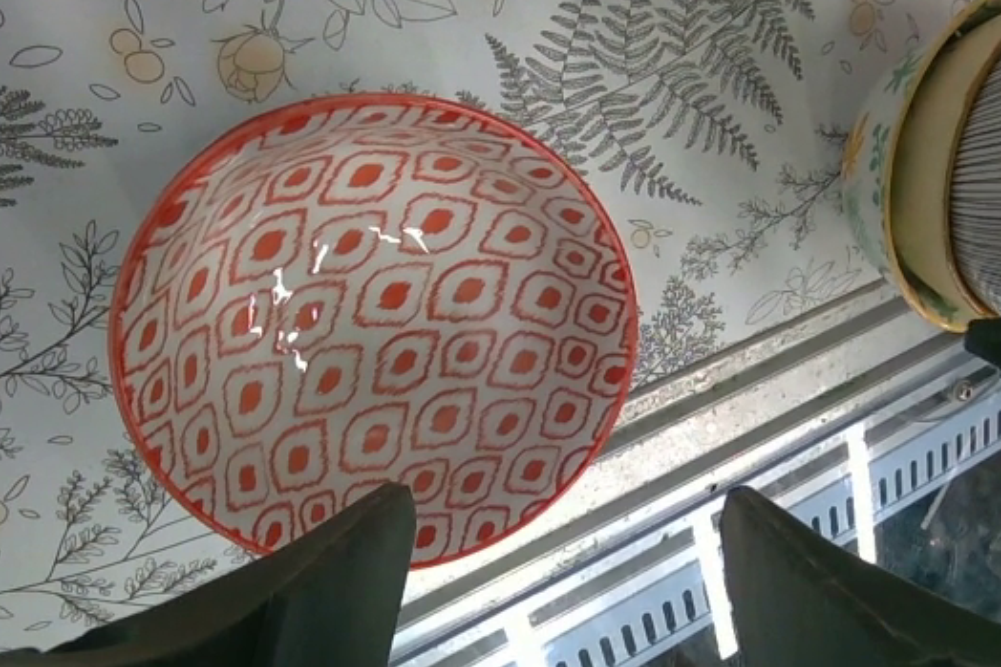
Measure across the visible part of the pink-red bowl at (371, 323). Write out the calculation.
True span ≈ 11.7 cm
Edges: (111, 302), (636, 353)
Span in pixels = sqrt((636 - 111)^2 + (353 - 302)^2) = 527 px
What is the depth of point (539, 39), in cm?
23.4
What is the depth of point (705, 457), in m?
0.321
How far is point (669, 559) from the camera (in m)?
0.330
